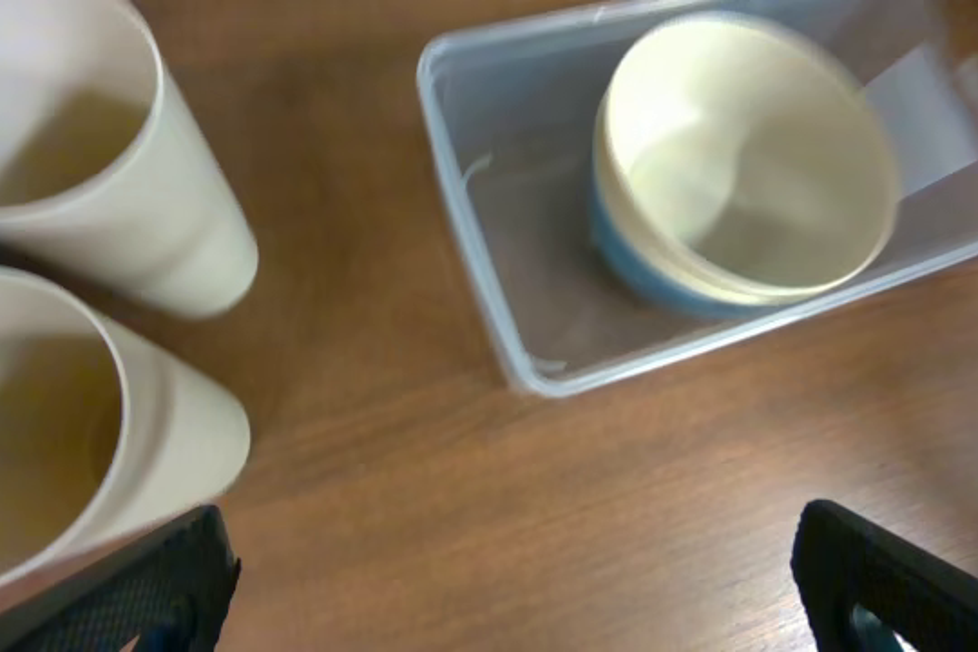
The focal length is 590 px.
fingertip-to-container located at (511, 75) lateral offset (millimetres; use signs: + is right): -4
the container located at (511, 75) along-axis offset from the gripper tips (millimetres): 284
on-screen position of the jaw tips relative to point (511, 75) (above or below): below
